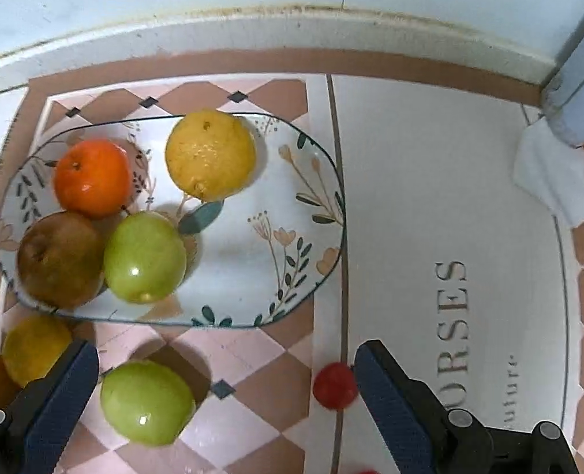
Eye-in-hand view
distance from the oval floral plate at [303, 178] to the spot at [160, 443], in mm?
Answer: 206 mm
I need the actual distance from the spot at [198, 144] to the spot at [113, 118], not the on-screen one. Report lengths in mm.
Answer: 145 mm
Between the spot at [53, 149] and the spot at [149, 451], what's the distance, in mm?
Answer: 263 mm
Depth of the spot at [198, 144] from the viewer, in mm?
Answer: 208 mm
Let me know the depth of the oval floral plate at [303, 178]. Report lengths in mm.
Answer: 262 mm
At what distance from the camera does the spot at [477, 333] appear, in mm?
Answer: 250 mm
